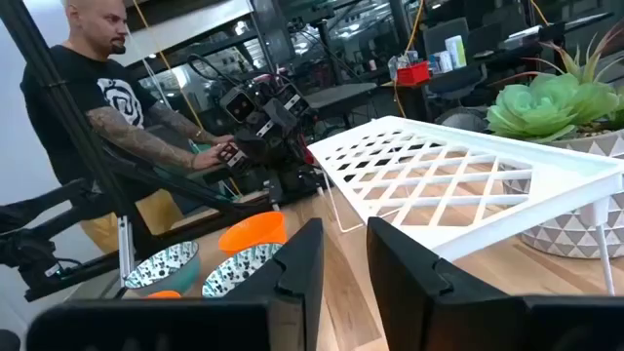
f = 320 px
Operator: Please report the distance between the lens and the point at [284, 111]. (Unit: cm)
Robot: 56.1 centimetres.
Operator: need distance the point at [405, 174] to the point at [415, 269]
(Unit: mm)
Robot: 224 millimetres.
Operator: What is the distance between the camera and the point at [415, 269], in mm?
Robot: 68 millimetres.
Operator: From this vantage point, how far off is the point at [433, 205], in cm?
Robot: 21.9 centimetres.
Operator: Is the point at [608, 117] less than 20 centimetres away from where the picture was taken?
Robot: Nope.
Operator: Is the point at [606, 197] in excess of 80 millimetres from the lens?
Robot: Yep.
